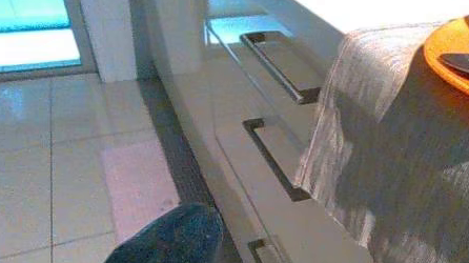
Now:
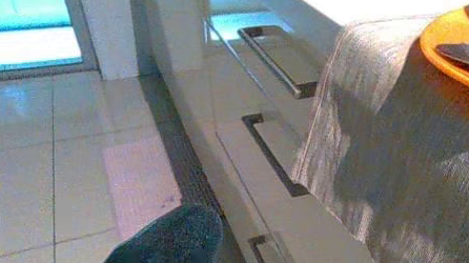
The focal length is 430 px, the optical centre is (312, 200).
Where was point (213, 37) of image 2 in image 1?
[213, 41]
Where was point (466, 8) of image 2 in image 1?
[467, 18]
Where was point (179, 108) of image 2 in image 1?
[178, 111]
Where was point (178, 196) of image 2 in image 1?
[176, 199]
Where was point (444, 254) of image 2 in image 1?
[446, 260]
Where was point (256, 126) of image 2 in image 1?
[256, 131]
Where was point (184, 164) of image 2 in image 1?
[183, 167]
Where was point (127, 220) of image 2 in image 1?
[126, 223]
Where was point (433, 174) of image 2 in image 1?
[436, 181]
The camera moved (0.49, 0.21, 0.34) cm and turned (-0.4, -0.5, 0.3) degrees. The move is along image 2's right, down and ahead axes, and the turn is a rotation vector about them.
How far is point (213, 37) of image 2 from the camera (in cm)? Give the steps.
In image 1: (213, 41)
Lens distortion: small
Corrected for the turn = (213, 41) rotated by (0.4, 0.5, -0.3) degrees = (216, 38)
Parallax in x = 216 − 213 = 3 px, too small to triangulate
Depth by eye ≈ 71.4 cm
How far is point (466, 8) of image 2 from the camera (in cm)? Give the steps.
In image 1: (467, 18)
Lens distortion: small
Corrected for the turn = (467, 18) rotated by (0.4, 0.5, -0.3) degrees = (471, 13)
Parallax in x = 471 − 466 = 5 px, too small to triangulate
Depth by eye ≈ 34.1 cm
